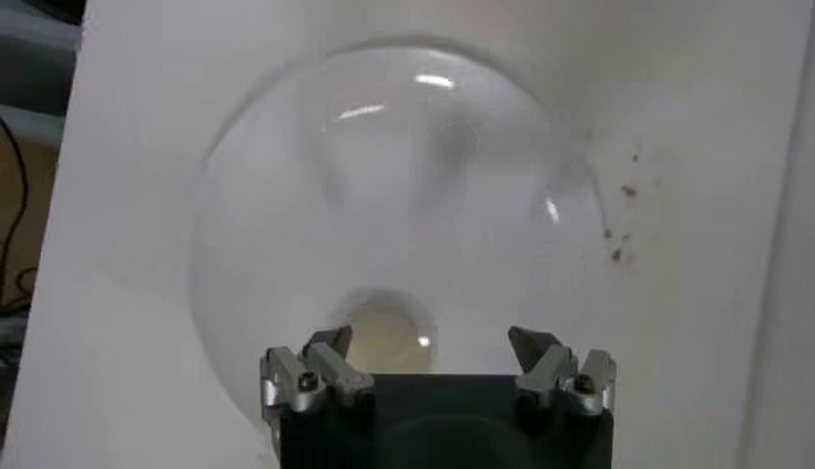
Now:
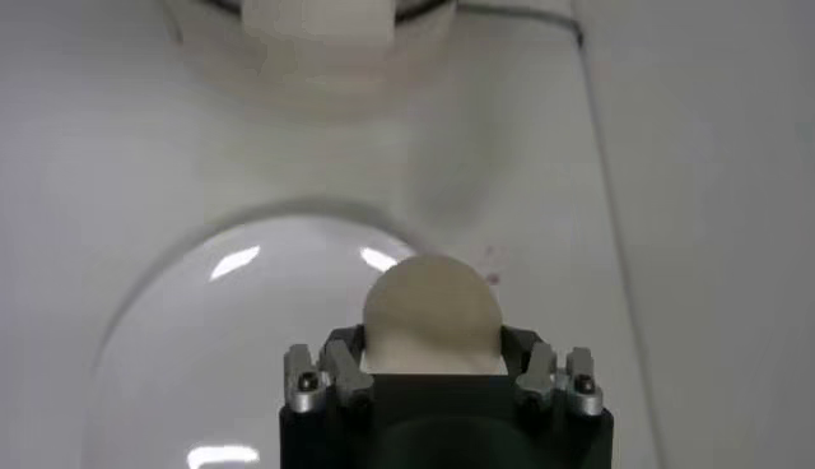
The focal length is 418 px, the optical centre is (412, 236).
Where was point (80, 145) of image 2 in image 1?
out of view
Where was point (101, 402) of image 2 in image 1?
[208, 200]
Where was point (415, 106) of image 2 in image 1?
out of view
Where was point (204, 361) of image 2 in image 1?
[312, 191]
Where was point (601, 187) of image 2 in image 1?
[790, 125]
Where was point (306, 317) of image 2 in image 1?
[424, 176]
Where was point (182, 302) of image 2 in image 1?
[303, 122]
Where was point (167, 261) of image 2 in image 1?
[292, 74]
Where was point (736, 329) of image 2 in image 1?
out of view
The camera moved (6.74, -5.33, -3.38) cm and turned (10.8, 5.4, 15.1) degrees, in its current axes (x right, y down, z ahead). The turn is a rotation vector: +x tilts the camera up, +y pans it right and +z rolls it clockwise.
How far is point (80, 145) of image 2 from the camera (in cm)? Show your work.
In image 1: out of view, so can't triangulate
Estimated depth ≈ 36.3 cm
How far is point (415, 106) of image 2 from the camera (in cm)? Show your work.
In image 1: out of view, so can't triangulate
Estimated depth ≈ 43.3 cm
